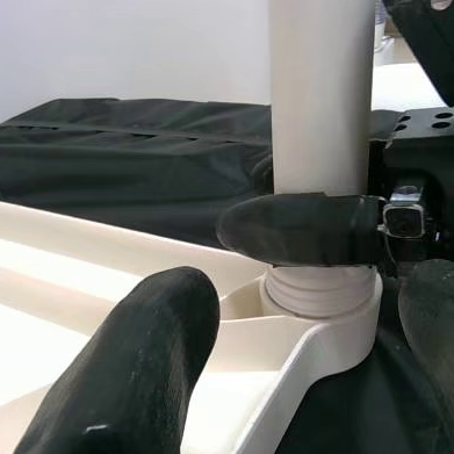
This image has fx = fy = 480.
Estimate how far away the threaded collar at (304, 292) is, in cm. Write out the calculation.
True span ≈ 4.4 cm
Edge pixels: (267, 293), (373, 291)
Span in the image = √((373 − 267)² + (293 − 291)²) = 106 px
Distance from the camera = focal length × true span / span in the image = 480 × 4.4 / 106 = 19.9 cm
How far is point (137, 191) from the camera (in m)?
0.366
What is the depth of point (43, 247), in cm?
29.3
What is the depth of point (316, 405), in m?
0.193
